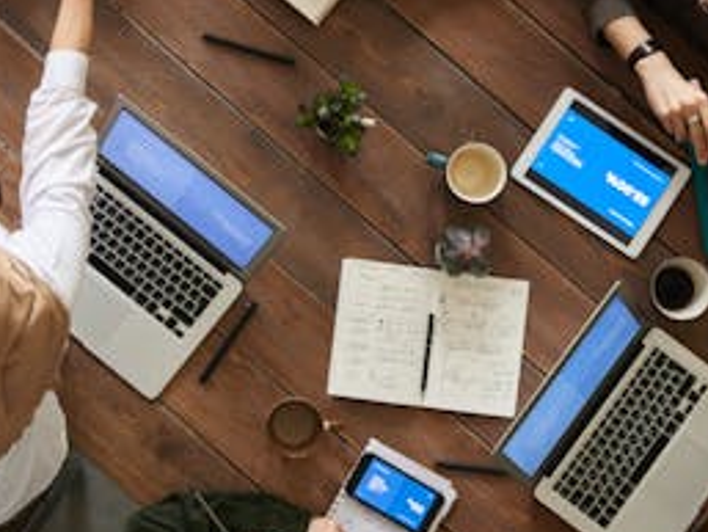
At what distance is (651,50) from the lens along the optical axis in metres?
2.15

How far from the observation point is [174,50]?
2.11 metres

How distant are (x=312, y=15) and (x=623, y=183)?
591 mm

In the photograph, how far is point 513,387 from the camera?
6.97 feet

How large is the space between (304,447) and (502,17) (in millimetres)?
798

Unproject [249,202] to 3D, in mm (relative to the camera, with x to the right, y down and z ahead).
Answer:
(-173, -105, 2105)

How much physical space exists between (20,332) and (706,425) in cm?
113

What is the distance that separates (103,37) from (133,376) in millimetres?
560

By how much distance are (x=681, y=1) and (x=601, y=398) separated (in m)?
0.68

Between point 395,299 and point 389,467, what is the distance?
27cm

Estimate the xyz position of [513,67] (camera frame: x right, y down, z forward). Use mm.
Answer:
(270, -337, 2183)

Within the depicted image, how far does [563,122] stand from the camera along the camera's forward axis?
2.17 meters

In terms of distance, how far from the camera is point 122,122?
2.09 meters

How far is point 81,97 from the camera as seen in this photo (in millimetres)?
1970

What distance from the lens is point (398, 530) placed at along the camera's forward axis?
2.08 meters

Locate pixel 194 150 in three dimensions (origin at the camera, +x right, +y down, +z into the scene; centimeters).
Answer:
(-26, -19, 210)

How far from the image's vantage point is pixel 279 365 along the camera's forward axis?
2.10m

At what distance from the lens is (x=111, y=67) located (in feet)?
6.89
